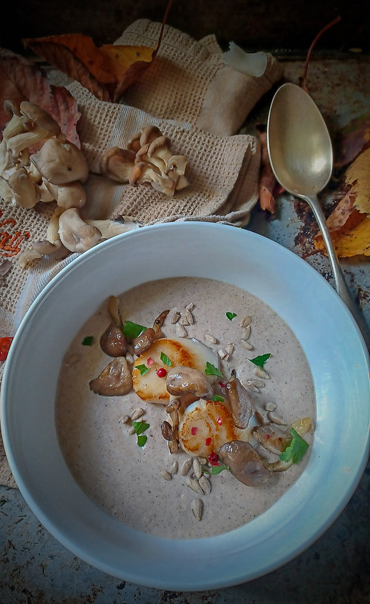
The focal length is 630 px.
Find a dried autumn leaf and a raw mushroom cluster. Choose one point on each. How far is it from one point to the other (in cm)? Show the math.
Dried autumn leaf: pixel (95, 63), depth ≈ 39.9 cm
Raw mushroom cluster: pixel (146, 162), depth ≈ 37.3 cm
Gap across the image ≈ 7.8 cm
Depth gap = 39.9 - 37.3 = 2.6 cm
Straight-line distance = √(gap across the image² + depth gap²) = √(7.8² + 2.6²) = 8.2 cm
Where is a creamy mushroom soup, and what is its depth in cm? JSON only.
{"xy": [152, 464], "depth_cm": 35.1}
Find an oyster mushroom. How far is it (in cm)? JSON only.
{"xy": [60, 162], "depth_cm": 35.7}
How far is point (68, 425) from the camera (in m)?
0.359
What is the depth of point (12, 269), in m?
0.374
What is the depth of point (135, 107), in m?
0.402
